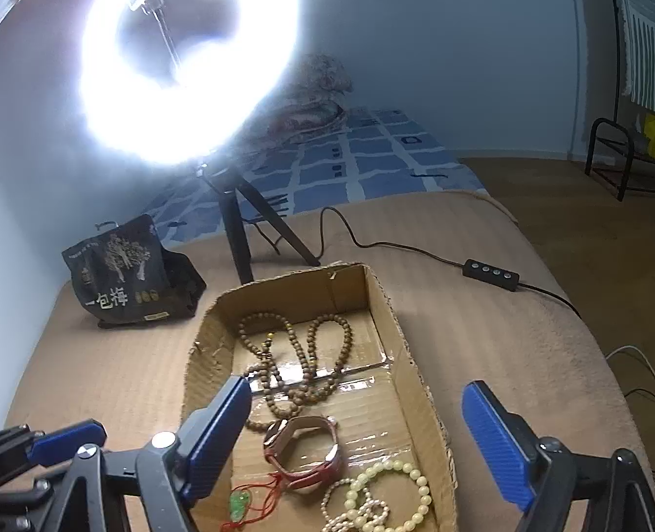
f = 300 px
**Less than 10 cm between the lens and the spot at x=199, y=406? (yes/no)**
No

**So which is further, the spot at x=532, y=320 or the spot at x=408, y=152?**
The spot at x=408, y=152

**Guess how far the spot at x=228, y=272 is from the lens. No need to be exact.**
Approx. 45 cm

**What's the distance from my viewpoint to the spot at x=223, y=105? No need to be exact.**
Approx. 25 cm

